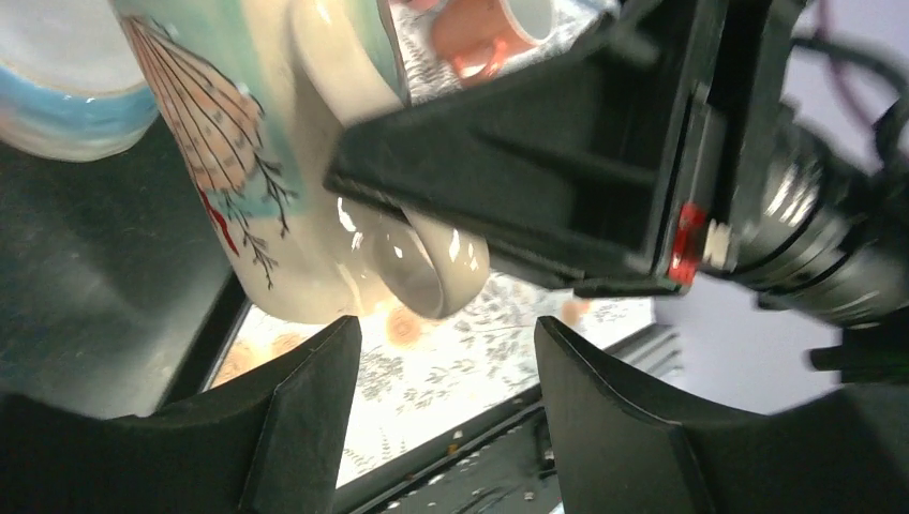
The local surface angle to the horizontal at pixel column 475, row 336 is 0°.
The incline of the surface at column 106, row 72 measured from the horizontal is 3°.
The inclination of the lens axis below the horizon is 47°.
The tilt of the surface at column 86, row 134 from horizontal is 88°.
